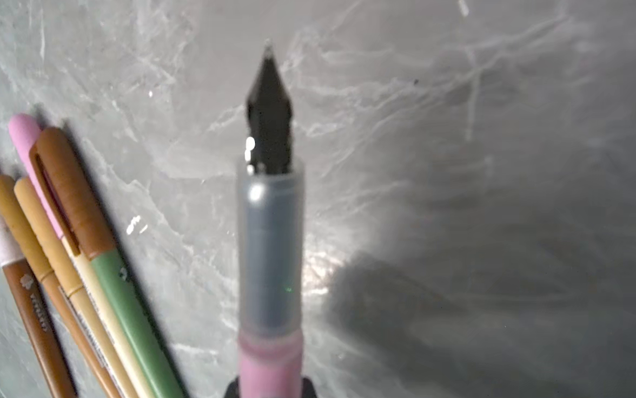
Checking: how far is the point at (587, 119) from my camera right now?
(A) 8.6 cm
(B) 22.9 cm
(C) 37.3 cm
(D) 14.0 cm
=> A
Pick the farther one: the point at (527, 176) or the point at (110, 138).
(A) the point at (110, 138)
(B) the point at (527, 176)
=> A
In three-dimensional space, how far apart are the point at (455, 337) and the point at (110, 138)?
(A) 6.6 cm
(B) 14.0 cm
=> B
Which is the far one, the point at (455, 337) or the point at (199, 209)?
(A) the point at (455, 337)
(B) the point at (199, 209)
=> B
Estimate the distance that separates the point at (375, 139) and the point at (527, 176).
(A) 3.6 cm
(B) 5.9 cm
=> A
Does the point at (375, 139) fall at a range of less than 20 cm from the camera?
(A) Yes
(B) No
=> A
